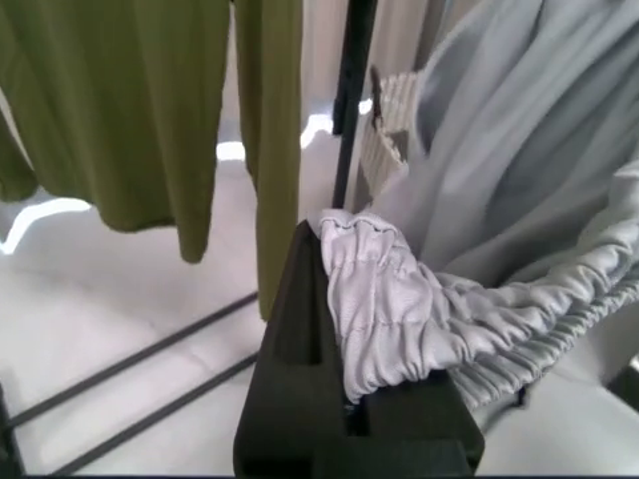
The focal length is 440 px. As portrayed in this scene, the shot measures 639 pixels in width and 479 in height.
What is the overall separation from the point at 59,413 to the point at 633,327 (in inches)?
50.08

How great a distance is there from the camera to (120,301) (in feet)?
3.186

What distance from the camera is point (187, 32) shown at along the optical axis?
40.6 cm

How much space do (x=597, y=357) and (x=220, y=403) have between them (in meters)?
0.839

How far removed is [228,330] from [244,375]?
0.118 m

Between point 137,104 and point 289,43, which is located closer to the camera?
point 289,43

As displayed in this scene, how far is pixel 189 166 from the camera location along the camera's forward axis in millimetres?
497

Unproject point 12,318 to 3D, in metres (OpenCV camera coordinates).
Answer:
(-0.669, 0.173, 0.900)

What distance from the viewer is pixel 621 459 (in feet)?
2.774

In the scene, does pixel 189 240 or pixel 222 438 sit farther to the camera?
pixel 222 438

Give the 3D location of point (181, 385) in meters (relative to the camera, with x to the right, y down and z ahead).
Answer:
(-0.273, 0.290, 0.843)

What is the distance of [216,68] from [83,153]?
217mm

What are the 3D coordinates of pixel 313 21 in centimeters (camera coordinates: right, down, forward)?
(-1.9, -66.7, 133.0)

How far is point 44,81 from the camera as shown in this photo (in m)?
0.481

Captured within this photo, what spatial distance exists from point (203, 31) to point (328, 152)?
44.05 inches

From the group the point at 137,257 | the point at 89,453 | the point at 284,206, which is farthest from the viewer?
the point at 137,257

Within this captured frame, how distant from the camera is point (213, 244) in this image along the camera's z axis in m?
1.136

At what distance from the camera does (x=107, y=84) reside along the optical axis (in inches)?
18.16

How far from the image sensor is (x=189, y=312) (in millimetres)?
972

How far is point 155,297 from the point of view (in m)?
0.989

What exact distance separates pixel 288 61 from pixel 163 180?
26.6 centimetres

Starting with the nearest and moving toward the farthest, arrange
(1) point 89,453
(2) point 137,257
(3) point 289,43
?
1. (3) point 289,43
2. (1) point 89,453
3. (2) point 137,257

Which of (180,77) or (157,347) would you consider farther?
(157,347)
